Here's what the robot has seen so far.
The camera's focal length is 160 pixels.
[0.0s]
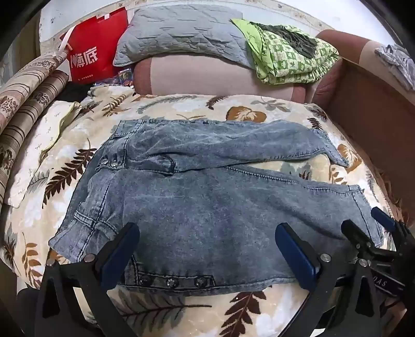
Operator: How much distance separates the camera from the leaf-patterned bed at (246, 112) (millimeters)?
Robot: Around 470 mm
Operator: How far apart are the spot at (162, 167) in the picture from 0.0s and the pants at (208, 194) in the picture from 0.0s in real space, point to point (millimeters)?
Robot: Around 88 mm
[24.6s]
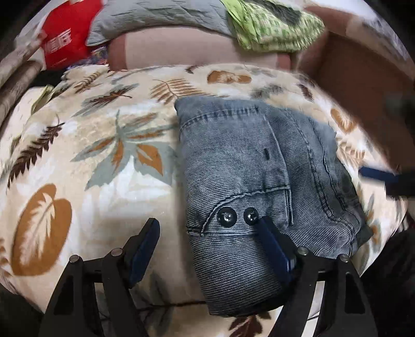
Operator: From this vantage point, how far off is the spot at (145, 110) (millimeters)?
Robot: Around 240 mm
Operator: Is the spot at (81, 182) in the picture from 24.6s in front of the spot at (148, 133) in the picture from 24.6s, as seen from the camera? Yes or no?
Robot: Yes
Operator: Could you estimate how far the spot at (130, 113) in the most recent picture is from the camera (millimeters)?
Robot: Around 232 mm
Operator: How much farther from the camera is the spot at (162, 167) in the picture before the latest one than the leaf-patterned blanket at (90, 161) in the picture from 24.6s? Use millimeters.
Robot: 90 mm
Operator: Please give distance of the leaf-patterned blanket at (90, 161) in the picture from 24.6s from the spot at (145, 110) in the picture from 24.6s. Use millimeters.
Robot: Around 128 mm
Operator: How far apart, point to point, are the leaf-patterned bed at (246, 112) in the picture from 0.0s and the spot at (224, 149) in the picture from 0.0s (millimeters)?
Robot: Around 282 mm
